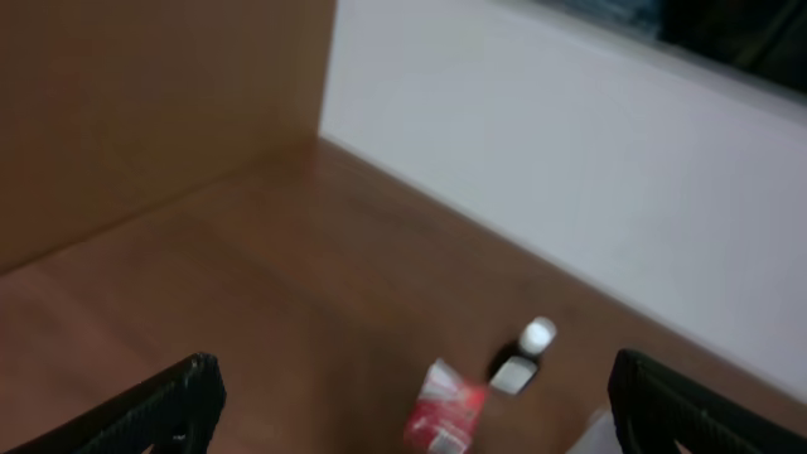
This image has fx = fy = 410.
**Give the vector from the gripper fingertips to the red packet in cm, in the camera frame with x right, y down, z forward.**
(3.9, 17.7, 34.1)

